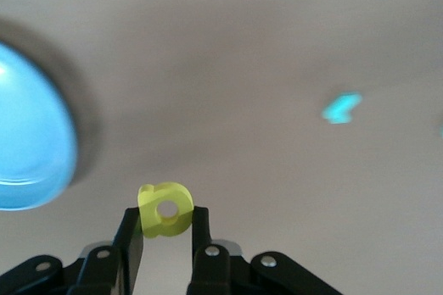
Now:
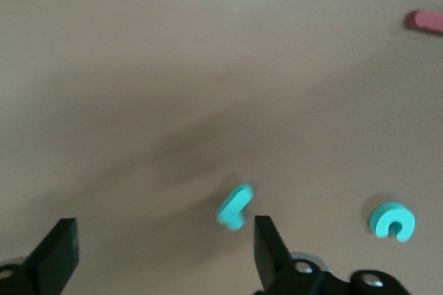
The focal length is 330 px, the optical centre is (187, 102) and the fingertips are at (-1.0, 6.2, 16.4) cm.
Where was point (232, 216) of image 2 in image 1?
[337, 114]
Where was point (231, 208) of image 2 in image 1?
[335, 109]
